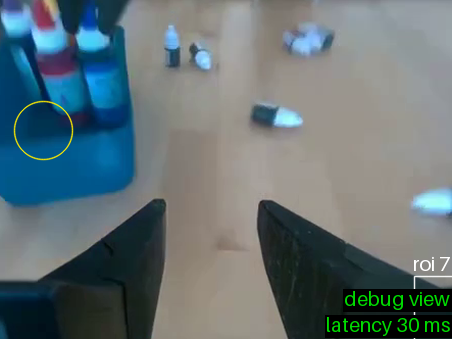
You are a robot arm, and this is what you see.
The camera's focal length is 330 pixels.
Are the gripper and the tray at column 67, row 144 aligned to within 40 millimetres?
nope
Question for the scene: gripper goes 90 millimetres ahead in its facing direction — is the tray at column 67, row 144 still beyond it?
yep
